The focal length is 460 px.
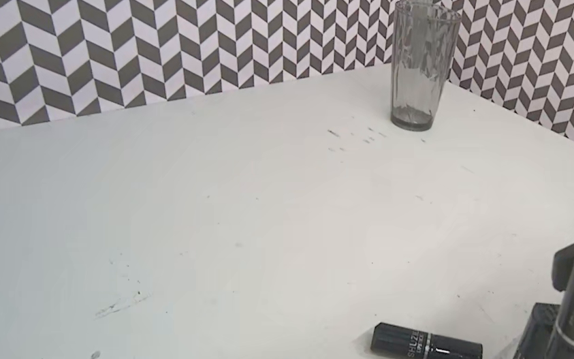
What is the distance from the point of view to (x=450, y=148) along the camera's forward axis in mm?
566

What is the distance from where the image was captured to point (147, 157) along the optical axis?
1.711 ft

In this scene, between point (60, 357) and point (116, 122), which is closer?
point (60, 357)

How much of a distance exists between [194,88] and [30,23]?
178 mm

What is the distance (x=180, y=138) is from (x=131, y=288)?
0.722 ft

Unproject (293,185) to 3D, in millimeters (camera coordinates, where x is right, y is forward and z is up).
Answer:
(13, 481, -8)

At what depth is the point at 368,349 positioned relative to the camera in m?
0.310

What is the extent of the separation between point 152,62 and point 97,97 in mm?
73

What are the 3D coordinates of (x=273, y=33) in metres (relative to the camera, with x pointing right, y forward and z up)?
(-0.008, 0.694, 0.193)

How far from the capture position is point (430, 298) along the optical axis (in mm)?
347

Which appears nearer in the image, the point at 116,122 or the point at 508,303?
the point at 508,303

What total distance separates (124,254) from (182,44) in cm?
31.6

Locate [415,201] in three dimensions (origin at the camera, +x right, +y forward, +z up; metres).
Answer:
(0.136, 0.459, -0.023)

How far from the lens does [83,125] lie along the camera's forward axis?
1.894 ft

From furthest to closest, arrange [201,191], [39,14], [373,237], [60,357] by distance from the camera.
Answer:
[39,14] > [201,191] > [373,237] > [60,357]

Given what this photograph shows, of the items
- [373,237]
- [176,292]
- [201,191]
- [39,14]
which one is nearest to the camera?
[176,292]

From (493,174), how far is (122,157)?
1.323 ft

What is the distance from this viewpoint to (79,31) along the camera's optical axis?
0.566 metres

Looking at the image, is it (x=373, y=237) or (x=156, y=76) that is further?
(x=156, y=76)

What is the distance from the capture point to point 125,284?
0.369 meters

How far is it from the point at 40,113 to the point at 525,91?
656 millimetres

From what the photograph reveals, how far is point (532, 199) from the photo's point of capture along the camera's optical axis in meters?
0.470

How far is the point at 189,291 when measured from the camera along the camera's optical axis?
362 mm
